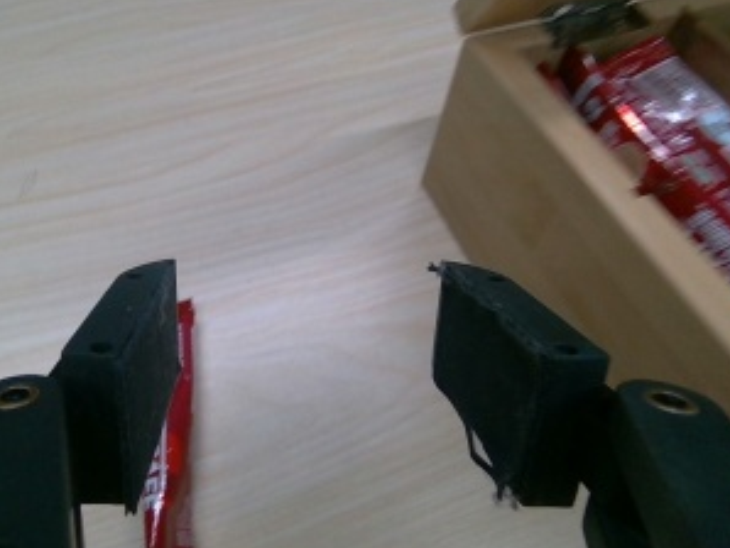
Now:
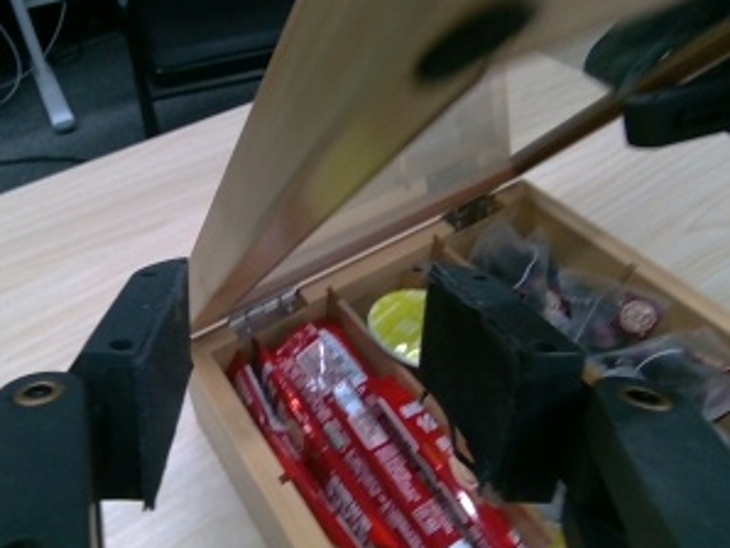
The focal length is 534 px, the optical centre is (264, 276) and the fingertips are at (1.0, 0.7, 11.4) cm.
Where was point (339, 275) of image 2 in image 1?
out of view
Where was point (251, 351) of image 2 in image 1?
[559, 64]
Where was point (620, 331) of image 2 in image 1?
out of view
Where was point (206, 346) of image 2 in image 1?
[508, 42]
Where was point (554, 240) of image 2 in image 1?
out of view
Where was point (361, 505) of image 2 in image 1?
out of view
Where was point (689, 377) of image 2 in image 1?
out of view
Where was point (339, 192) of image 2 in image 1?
out of view
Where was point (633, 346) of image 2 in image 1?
out of view
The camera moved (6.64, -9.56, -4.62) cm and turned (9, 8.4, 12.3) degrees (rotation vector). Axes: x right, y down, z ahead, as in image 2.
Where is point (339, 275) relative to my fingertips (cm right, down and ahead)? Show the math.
Match in image 1: out of view, so can't triangulate
Depth by eye ≈ 27.1 cm
Right of the camera = (x − centre x) × depth ÷ focal length = (339 − 264) × 27.1 ÷ 534 = 3.8 cm
Down from the camera = (y − centre y) × depth ÷ focal length = (275 − 276) × 27.1 ÷ 534 = -0.1 cm
Offset = (right, down, depth) − fingertips = (3.8, -0.1, 27.1) − (1.0, 0.7, 11.4) = (2.8, -0.8, 15.7) cm
Is that point where the fingertips would close? no
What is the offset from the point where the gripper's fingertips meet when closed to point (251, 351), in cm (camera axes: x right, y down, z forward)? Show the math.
Match in image 1: (559, 64)
Lens distortion: small
With the camera's turn undone = (559, 64) rotated by (-9, -8.4, -12.3) degrees = (415, 122)
Shift in y = 122 − 351 = -229 px
Pixels from centre = 122 − 276 = -154 px
Depth = (focal length × move down − pixels from centre × move ahead) ÷ shift = (534 × (-9.56) − (-154) × (-4.62)) ÷ (-229) = (-5105.04 − 711.48) ÷ (-229) = -5816.52 ÷ (-229) = 25.4 cm
Right of the camera = (x − centre x) × depth ÷ focal length = (251 − 264) × 25.4 ÷ 534 = -0.6 cm
Down from the camera = (y − centre y) × depth ÷ focal length = (351 − 276) × 25.4 ÷ 534 = 3.6 cm
Offset = (right, down, depth) − fingertips = (-0.6, 3.6, 25.4) − (1.0, 0.7, 11.4) = (-1.6, 2.9, 14.0) cm
Is that point where the fingertips would close? no
